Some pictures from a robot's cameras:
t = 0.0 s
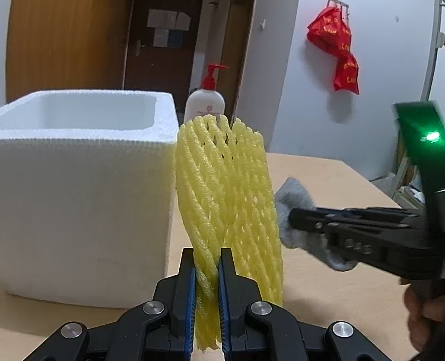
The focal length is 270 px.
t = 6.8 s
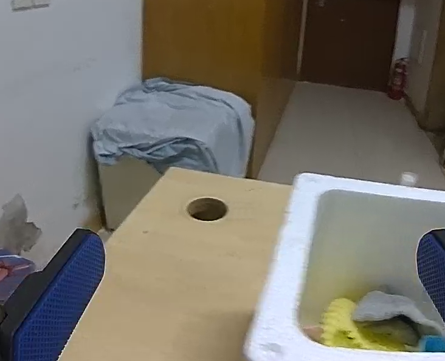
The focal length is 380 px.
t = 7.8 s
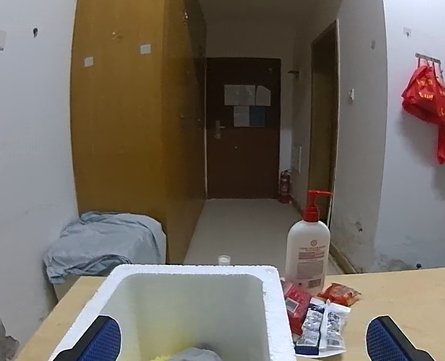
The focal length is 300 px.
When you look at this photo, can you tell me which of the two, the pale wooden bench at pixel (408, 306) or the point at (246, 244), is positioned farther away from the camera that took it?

point at (246, 244)

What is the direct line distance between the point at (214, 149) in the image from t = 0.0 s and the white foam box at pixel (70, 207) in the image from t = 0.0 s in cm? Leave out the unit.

10.3

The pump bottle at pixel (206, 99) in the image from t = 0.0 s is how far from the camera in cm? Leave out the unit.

50.0

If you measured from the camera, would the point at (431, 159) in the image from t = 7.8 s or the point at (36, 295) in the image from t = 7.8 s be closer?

point at (36, 295) in the image from t = 7.8 s

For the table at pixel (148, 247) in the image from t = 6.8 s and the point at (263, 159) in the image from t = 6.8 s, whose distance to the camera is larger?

point at (263, 159) in the image from t = 6.8 s

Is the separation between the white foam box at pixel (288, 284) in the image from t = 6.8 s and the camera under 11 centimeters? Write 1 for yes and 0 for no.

0

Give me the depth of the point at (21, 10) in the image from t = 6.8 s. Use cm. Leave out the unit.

91.9

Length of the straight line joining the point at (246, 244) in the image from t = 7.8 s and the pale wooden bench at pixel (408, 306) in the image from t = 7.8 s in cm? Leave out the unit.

224.8

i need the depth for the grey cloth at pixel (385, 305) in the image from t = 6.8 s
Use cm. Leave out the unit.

25.0

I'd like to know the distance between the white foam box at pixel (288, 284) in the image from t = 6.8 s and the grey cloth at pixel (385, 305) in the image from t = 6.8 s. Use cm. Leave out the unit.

11.1

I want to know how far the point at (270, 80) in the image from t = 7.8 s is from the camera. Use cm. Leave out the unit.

400.4

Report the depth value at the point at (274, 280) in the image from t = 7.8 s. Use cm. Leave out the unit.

26.7

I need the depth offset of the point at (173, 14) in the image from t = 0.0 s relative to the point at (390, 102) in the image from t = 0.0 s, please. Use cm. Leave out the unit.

151.0

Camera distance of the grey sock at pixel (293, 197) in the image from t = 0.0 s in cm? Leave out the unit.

24.8

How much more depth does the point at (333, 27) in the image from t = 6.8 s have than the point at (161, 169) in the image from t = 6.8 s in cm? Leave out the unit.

232.6

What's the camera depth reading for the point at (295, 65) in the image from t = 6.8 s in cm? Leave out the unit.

358.0

